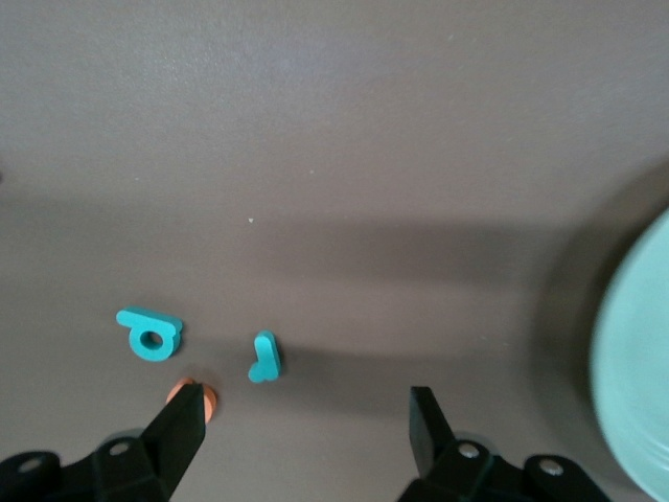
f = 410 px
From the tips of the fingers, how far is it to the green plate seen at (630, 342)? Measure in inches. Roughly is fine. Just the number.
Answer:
6
